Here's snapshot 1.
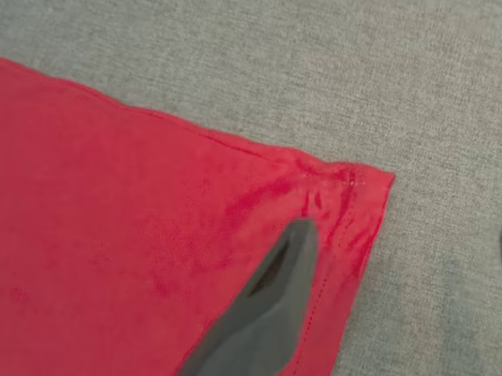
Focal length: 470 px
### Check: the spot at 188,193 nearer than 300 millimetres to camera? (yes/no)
Yes

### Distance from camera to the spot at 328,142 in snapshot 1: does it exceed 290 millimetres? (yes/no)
No

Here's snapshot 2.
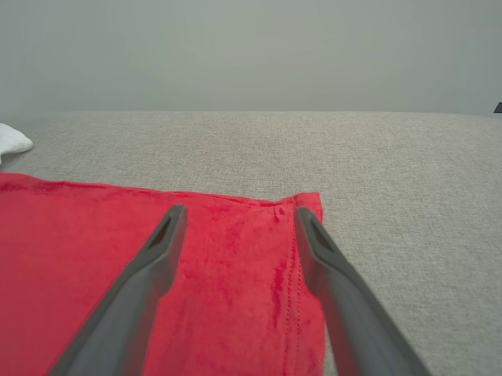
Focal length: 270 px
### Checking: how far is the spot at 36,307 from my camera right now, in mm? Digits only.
138

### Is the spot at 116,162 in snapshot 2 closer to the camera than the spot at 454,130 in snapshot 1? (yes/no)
No

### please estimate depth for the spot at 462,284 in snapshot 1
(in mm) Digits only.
167

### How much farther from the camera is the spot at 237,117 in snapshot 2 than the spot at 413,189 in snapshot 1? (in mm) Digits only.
147

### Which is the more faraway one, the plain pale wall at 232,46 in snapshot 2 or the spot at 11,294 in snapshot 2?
plain pale wall at 232,46 in snapshot 2

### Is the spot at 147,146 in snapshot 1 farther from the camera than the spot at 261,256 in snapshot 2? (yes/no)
Yes

